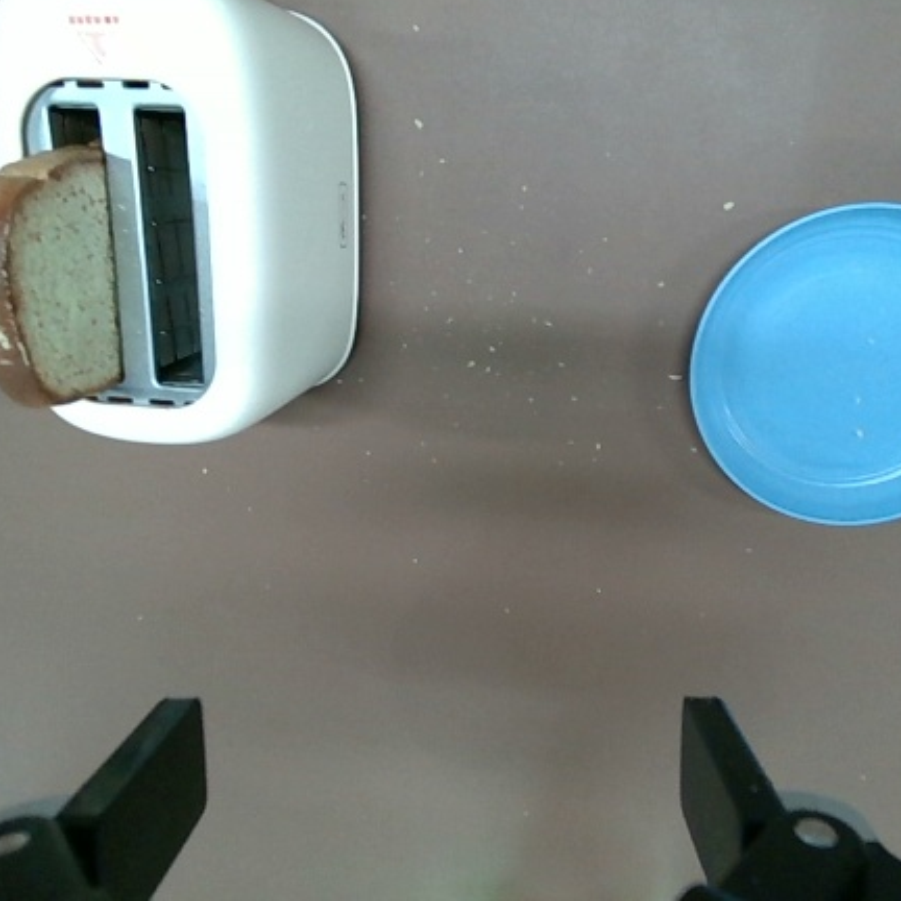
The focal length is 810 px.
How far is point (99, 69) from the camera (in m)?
0.353
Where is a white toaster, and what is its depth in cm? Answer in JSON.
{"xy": [272, 215], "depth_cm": 37.8}
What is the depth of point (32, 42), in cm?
35.2
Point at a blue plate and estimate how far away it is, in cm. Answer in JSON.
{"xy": [864, 363], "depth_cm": 49.7}
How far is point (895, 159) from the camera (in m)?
0.471
